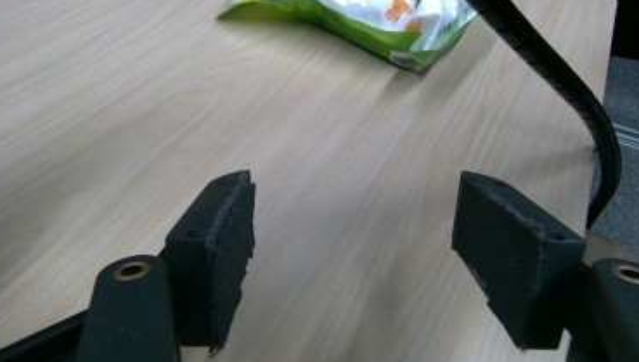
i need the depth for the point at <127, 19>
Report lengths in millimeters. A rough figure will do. 329 millimeters
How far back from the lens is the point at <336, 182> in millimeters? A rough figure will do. 208 millimeters
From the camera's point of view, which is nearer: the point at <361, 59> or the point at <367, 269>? The point at <367, 269>
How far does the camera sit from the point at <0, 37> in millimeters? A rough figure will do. 313 millimeters
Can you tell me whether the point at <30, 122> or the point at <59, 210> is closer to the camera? The point at <59, 210>
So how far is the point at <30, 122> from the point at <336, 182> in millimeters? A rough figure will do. 204 millimeters
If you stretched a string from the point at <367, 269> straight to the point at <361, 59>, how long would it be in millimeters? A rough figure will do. 173 millimeters
